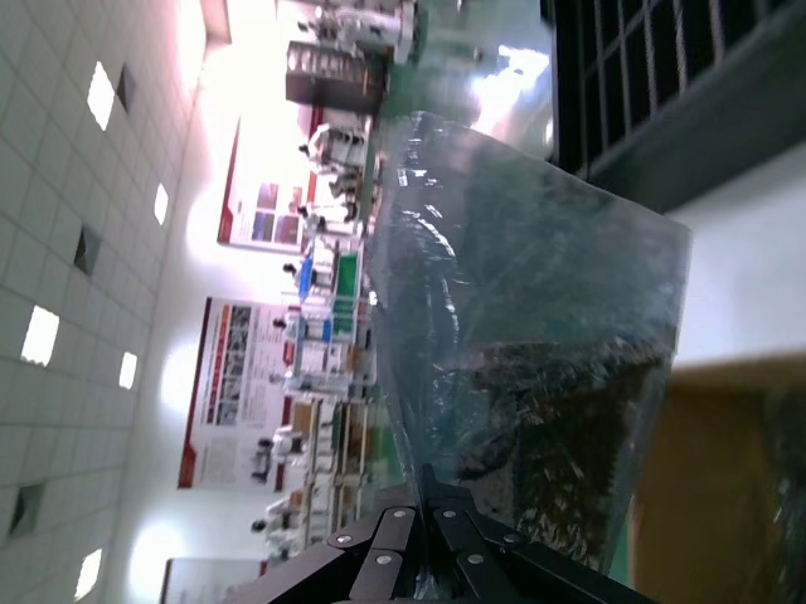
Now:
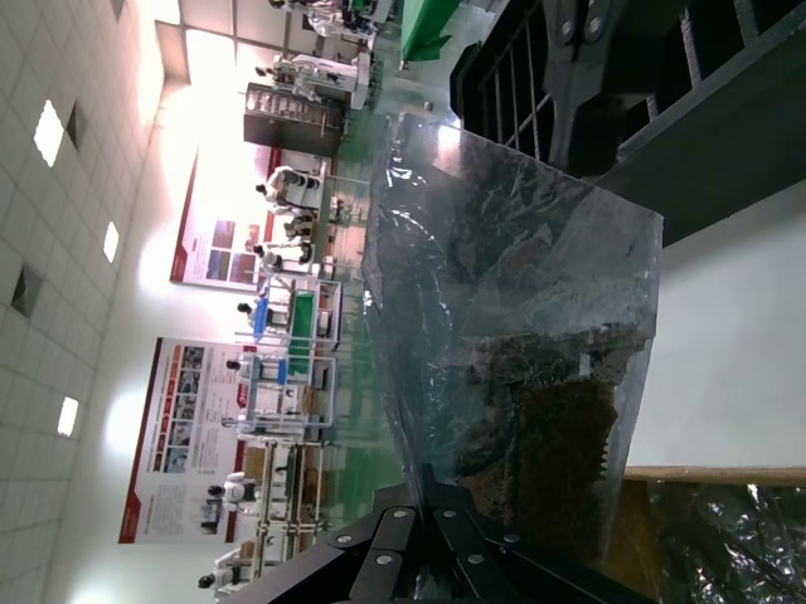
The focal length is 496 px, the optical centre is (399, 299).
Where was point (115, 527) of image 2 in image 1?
[173, 474]
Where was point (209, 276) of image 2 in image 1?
[255, 237]
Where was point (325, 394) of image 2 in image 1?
[369, 353]
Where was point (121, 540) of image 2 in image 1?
[179, 486]
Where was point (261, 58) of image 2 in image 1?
[303, 12]
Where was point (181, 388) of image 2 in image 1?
[231, 346]
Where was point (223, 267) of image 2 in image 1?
[268, 228]
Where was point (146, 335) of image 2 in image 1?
[196, 294]
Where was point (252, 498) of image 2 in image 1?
[299, 451]
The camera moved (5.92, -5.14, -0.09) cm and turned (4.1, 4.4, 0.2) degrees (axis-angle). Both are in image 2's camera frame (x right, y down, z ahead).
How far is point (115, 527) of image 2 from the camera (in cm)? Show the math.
In image 1: (173, 474)
Lens distortion: small
Corrected for the turn = (173, 474) rotated by (-4.1, -4.4, -0.2) degrees = (118, 524)
Parallax in x = 118 − 115 = 3 px, too small to triangulate
Depth ≈ 581.7 cm
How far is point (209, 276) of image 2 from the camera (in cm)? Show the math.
In image 1: (255, 237)
Lens distortion: small
Corrected for the turn = (255, 237) rotated by (-4.1, -4.4, -0.2) degrees = (214, 272)
Parallax in x = 214 − 209 = 5 px, too small to triangulate
Depth ≈ 661.0 cm
